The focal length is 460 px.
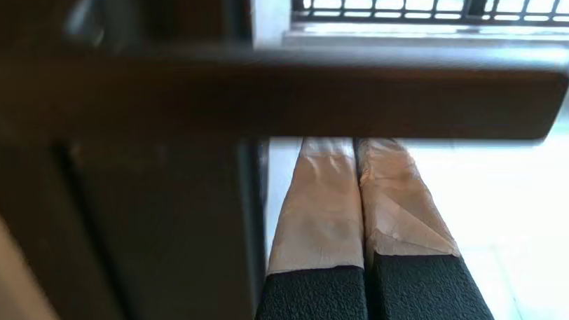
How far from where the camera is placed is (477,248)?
5.047 feet

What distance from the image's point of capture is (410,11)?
2275 mm

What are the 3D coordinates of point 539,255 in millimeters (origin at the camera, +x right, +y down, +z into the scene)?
(854, 321, 1505)

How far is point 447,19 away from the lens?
2239 mm

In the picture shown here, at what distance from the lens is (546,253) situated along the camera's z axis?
1.513 meters

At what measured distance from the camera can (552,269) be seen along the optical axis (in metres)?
1.465

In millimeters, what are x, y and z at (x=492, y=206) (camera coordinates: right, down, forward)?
(773, 171, 1673)

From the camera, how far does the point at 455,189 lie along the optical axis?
5.724 ft

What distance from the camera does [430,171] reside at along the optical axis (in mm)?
1795

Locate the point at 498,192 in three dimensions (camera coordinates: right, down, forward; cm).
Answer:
(82.1, 12.6, 172.0)

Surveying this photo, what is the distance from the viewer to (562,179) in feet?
5.765

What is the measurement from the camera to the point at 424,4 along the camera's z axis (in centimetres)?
226.3
